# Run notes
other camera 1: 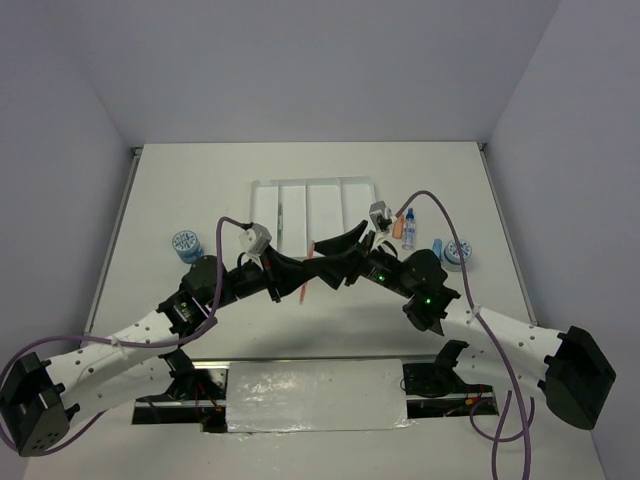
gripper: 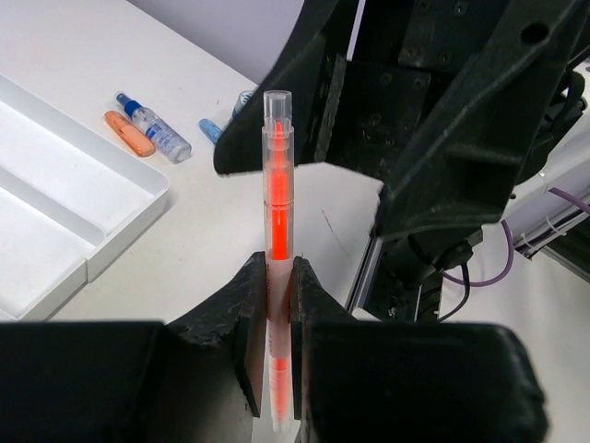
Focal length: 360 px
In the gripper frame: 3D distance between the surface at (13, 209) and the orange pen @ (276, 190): 366 millimetres
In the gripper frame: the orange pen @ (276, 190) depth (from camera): 113 millimetres
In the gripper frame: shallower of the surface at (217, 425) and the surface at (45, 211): The surface at (217, 425)
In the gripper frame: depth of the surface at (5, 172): 347 millimetres
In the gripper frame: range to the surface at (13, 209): 356 millimetres
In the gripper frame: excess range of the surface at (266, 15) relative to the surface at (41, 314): 355 millimetres
